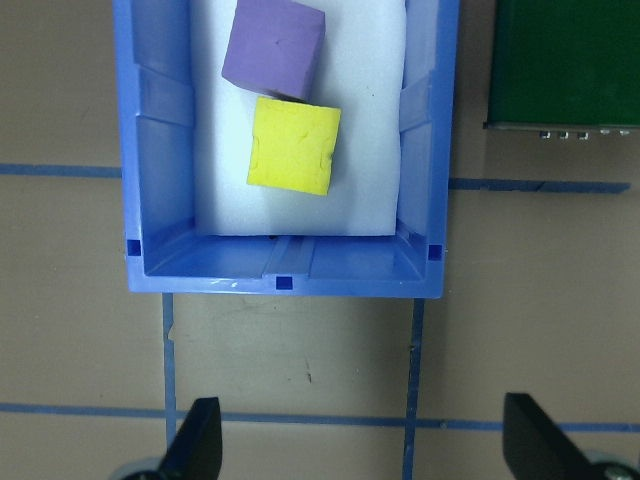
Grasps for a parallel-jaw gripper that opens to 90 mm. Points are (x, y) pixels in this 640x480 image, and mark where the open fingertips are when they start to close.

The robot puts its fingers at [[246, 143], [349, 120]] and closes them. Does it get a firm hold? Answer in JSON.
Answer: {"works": true}

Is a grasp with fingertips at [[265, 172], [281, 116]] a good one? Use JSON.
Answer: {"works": false, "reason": "too_narrow"}

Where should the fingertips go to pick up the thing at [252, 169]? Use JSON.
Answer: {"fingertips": [[244, 139], [347, 156]]}

